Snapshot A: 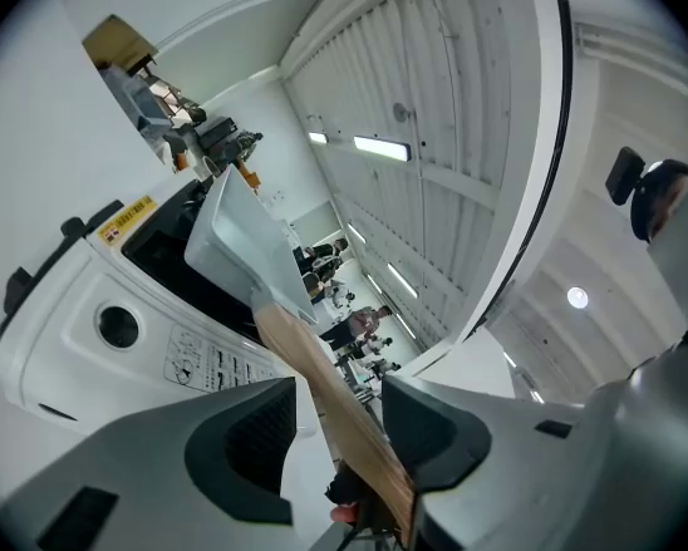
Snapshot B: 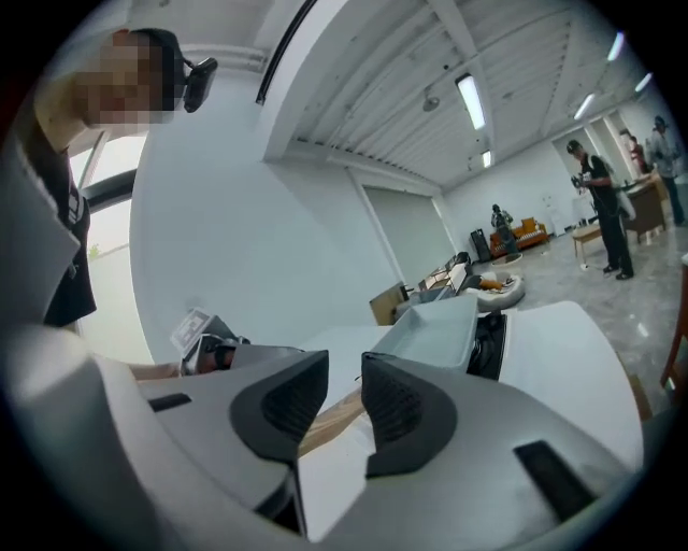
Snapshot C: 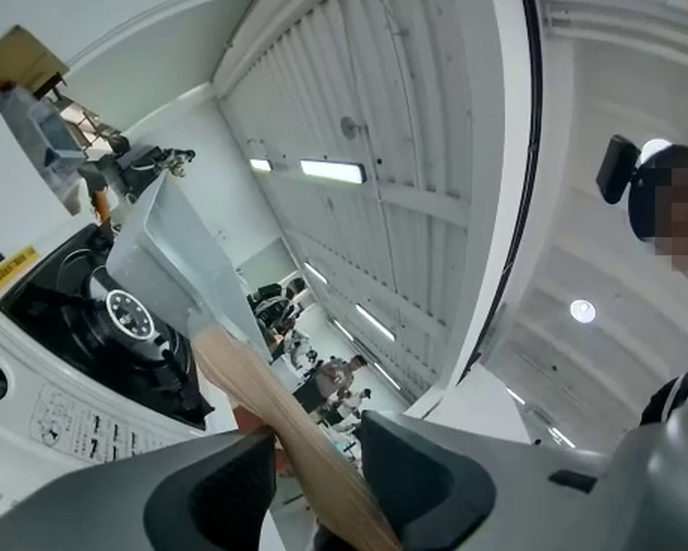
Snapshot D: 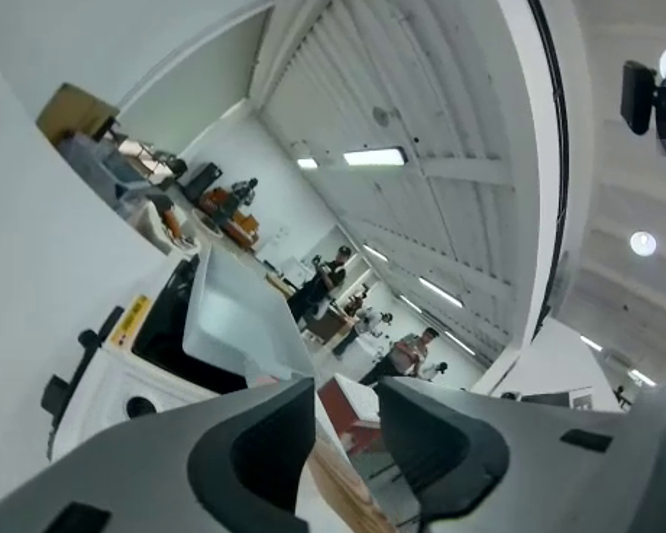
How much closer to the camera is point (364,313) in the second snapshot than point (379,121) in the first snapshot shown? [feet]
2.6 ft

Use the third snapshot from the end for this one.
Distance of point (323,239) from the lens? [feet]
About 4.9 ft

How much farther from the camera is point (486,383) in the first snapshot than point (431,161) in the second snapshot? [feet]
3.4 ft

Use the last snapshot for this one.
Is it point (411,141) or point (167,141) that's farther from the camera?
Point (167,141)

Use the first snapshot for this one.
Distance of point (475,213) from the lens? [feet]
About 6.1 ft

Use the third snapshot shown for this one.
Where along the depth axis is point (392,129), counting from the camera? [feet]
About 6.3 ft

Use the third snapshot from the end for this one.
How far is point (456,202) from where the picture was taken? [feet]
About 15.5 ft

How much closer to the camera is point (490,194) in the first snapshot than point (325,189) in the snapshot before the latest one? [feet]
7.1 ft

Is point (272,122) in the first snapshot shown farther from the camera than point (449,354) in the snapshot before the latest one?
Yes

